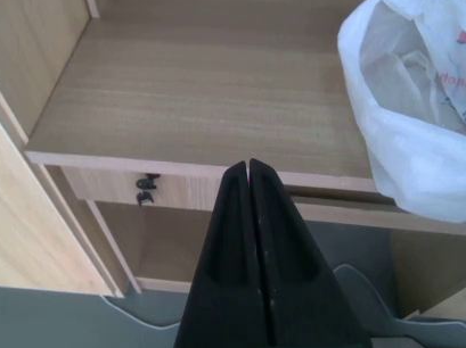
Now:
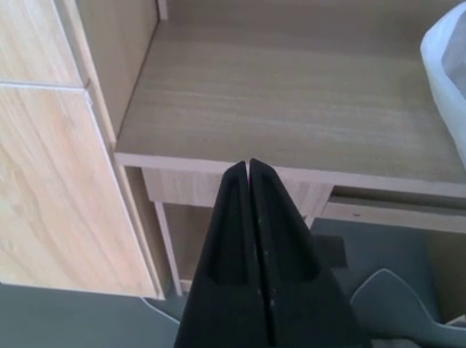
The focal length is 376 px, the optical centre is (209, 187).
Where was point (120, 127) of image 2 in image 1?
[34, 126]
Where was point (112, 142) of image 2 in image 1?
[23, 140]
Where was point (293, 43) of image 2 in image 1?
[221, 39]
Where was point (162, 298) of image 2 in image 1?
[120, 296]
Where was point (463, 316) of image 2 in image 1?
[417, 311]
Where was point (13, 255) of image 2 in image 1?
out of view
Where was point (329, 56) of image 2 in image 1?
[256, 51]
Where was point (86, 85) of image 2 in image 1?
out of view
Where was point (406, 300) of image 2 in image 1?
[365, 296]
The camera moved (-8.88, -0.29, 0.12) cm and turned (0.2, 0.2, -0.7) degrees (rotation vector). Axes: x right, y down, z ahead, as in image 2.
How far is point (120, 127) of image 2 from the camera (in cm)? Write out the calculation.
In image 1: (34, 126)
Lens distortion: small
Corrected for the turn = (34, 126) rotated by (-0.2, -0.2, 0.7) degrees = (33, 125)
Parallax in x = 33 - 120 = -87 px
Pixels from centre = 33 - 209 = -176 px
Depth = (focal length × move right - pixels from centre × move ahead) / parallax = (376 × (-8.88) - (-176) × 0.12) / (-87) = (-3338.88 - (-21.12)) / (-87) = -3317.76 / (-87) = 38.1 cm
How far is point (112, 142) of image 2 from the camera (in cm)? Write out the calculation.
In image 1: (23, 140)
Lens distortion: small
Corrected for the turn = (23, 140) rotated by (-0.2, -0.2, 0.7) degrees = (22, 139)
Parallax in x = 22 - 112 = -90 px
Pixels from centre = 22 - 209 = -187 px
Depth = (focal length × move right - pixels from centre × move ahead) / parallax = (376 × (-8.88) - (-187) × 0.12) / (-90) = (-3338.88 - (-22.44)) / (-90) = -3316.44 / (-90) = 36.8 cm
